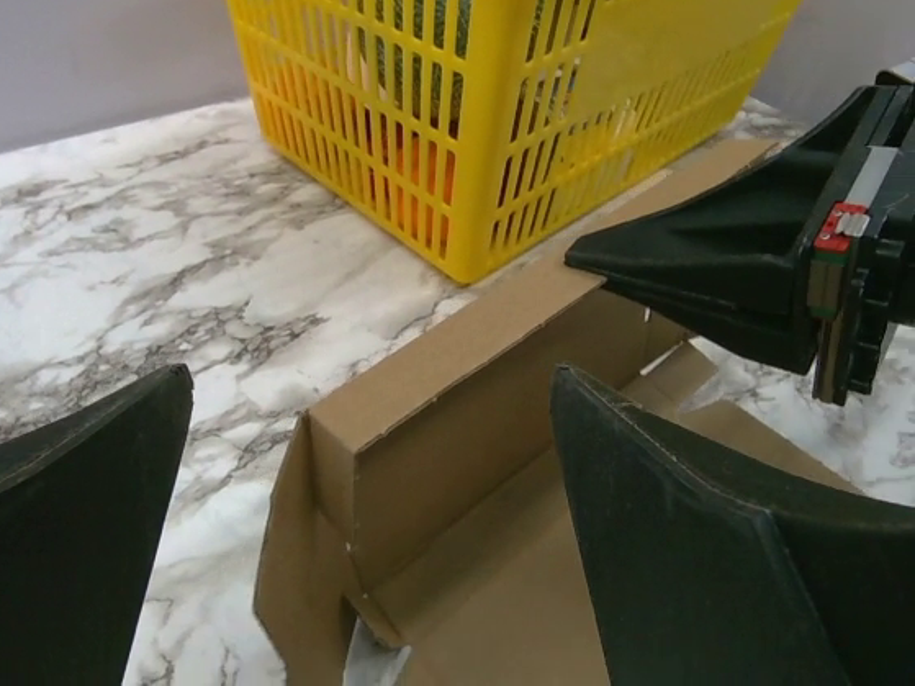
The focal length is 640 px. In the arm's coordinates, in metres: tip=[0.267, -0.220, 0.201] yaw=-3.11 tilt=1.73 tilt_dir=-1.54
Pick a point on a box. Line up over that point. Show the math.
Box: at (418, 523)
Spot straight below the gripper: (366, 671)
Offset right in the image ≈ 0.020 m
Offset up in the image ≈ 0.045 m
Image right, in the arm's axes = (cos(yaw), sin(yaw)) = (cos(-3.11), sin(-3.11)) = (-1.000, -0.032)
Image up, in the arm's axes = (-sin(yaw), cos(yaw)) = (0.032, -1.000)
Move = offset right × image right + offset up × image up = 0.020 × (-1.000, -0.032) + 0.045 × (0.032, -1.000) = (-0.019, -0.046) m
Goal = tip + move = (0.267, -0.220) + (-0.019, -0.046) = (0.248, -0.266) m
Distance to move = √((-0.019)² + (-0.046)²) = 0.050 m
Lined up to begin with (within 0.02 m)? 0.050 ≥ 0.02, so no
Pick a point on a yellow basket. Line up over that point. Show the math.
Yellow basket: at (477, 67)
Spot straight below the gripper: (366, 671)
Offset right in the image ≈ 0.048 m
Offset up in the image ≈ 0.216 m
Image right, in the arm's axes = (cos(yaw), sin(yaw)) = (cos(-3.11), sin(-3.11)) = (-1.000, -0.032)
Image up, in the arm's axes = (-sin(yaw), cos(yaw)) = (0.032, -1.000)
Move = offset right × image right + offset up × image up = 0.048 × (-1.000, -0.032) + 0.216 × (0.032, -1.000) = (-0.041, -0.218) m
Goal = tip + move = (0.267, -0.220) + (-0.041, -0.218) = (0.226, -0.438) m
Distance to move = √((-0.041)² + (-0.218)²) = 0.222 m
Lined up to begin with (within 0.02 m)? 0.222 ≥ 0.02, so no
